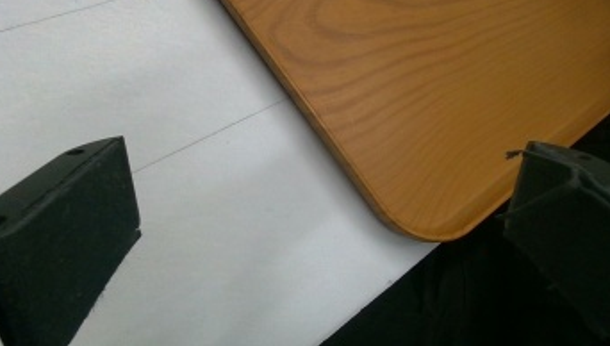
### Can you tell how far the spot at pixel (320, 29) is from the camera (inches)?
9.0 inches

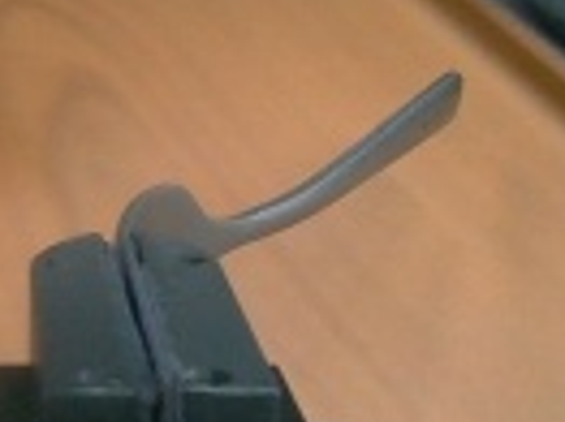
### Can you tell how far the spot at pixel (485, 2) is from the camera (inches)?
12.3 inches

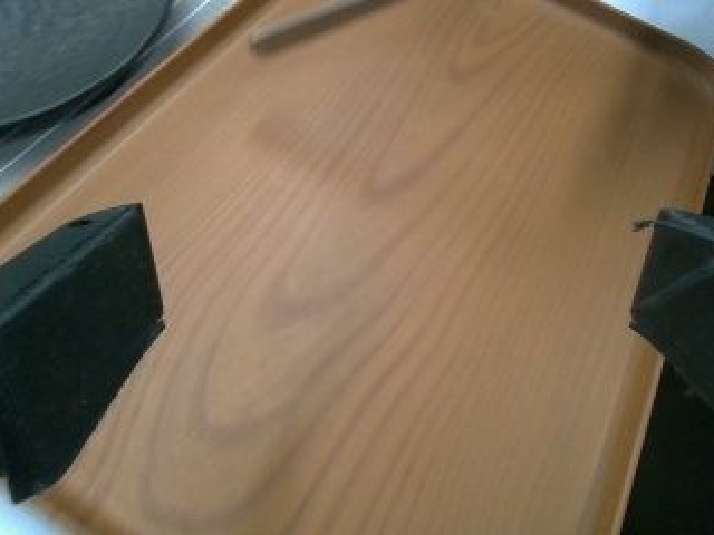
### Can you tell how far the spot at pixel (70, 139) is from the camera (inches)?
8.9 inches

